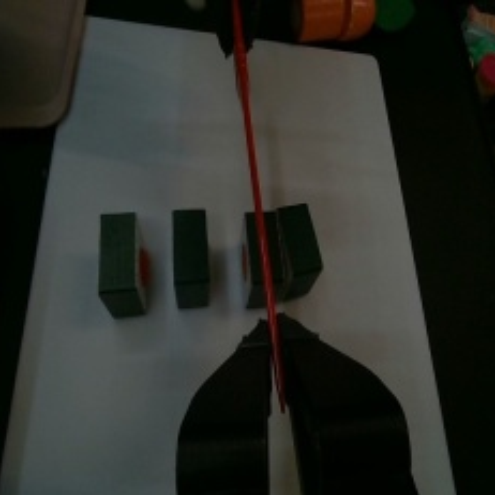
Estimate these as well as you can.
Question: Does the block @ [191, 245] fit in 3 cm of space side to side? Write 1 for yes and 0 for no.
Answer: 1

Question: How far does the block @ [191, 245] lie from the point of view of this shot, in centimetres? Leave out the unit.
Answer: 18

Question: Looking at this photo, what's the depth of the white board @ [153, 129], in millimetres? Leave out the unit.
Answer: 239

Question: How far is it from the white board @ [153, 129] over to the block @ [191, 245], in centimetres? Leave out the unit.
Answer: 10

